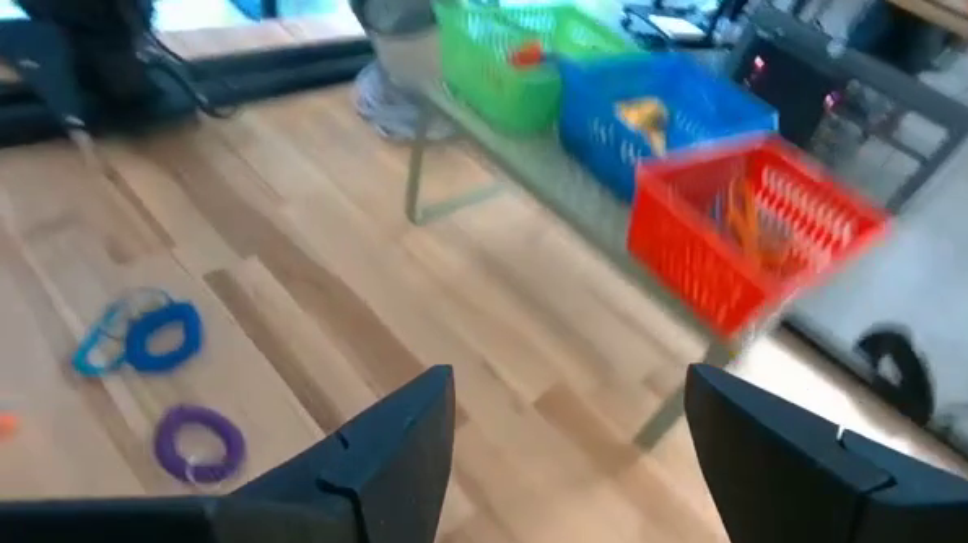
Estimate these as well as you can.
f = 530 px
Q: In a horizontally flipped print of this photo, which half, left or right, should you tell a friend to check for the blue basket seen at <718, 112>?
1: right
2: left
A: 2
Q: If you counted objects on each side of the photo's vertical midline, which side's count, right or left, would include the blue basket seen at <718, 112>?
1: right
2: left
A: 1
